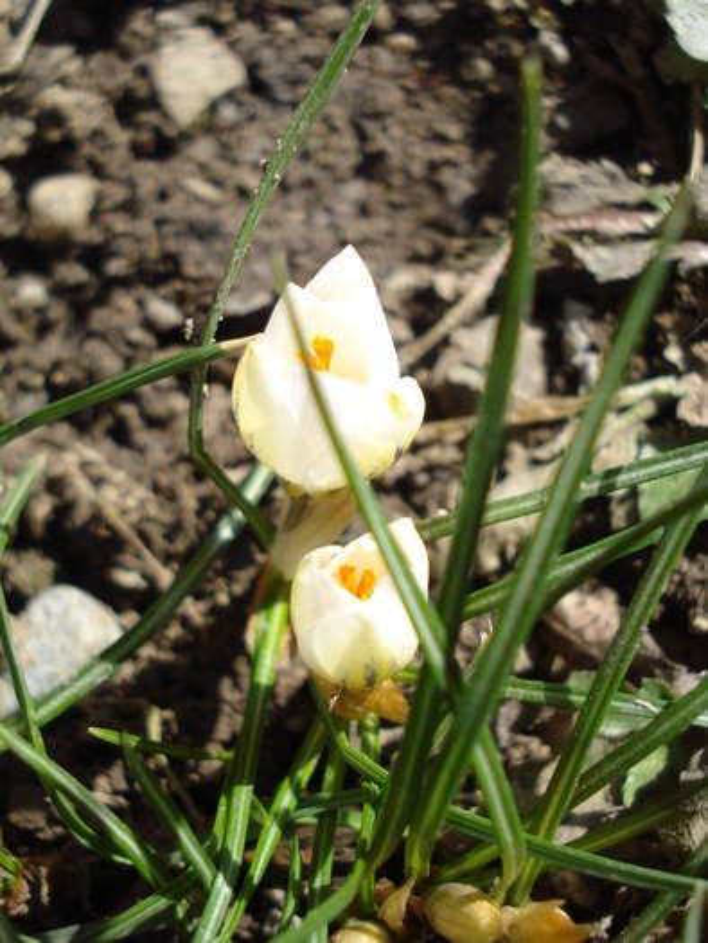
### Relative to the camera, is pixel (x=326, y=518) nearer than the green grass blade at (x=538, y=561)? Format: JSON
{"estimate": false}

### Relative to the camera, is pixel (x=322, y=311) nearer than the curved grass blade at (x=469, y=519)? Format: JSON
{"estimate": false}

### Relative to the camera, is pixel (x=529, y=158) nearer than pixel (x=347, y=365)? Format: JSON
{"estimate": true}

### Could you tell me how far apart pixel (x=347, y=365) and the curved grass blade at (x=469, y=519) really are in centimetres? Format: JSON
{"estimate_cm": 7}

